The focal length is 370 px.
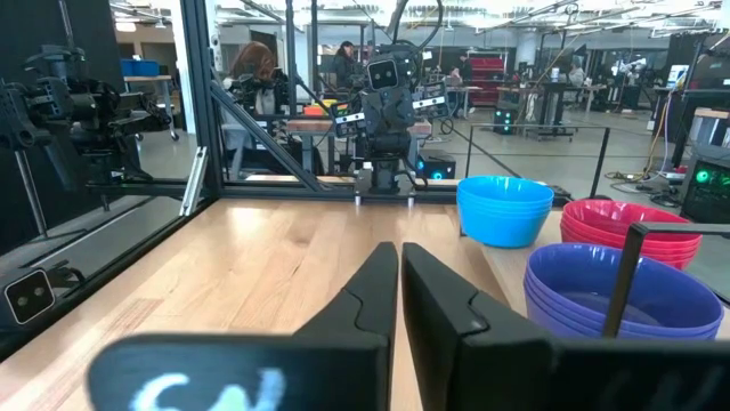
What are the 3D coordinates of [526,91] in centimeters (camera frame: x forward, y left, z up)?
(440.2, -193.5, 135.8)

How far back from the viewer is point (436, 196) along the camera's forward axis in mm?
773

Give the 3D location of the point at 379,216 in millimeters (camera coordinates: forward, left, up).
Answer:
(709, -29, -20)

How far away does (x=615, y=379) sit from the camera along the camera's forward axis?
1.37 inches

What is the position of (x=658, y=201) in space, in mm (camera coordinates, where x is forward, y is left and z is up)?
(3091, -2481, 36)

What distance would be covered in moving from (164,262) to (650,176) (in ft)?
13.630

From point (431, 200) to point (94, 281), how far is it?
0.585m

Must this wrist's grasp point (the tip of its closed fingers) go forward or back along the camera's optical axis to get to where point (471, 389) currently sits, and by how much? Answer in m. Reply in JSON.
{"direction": "back", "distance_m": 0.050}

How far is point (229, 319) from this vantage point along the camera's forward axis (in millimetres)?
410

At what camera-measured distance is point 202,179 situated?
2.634ft

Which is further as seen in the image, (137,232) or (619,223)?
(137,232)

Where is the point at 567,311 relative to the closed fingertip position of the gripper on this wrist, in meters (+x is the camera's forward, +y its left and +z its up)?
(0.168, -0.142, -0.061)

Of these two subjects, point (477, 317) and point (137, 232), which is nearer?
point (477, 317)

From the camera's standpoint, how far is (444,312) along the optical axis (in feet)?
0.225

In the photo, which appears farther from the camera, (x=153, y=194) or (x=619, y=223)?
(x=153, y=194)

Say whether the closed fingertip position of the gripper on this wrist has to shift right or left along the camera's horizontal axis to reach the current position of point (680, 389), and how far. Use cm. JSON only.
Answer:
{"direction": "right", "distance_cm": 2.0}

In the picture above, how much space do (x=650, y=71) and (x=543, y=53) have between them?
3.971ft

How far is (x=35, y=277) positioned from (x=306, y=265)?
0.990ft

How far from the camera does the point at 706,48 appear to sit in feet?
10.272

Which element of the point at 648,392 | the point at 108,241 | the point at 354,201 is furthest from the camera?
the point at 354,201

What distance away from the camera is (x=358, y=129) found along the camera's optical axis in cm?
62.7

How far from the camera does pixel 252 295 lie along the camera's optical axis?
0.457 m

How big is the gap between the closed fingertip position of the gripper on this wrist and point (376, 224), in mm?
562

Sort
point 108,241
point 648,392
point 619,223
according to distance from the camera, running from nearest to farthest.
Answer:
1. point 648,392
2. point 619,223
3. point 108,241

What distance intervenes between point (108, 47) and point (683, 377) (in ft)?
12.415

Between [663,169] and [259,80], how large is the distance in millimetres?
3658

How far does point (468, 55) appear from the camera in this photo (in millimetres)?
4368
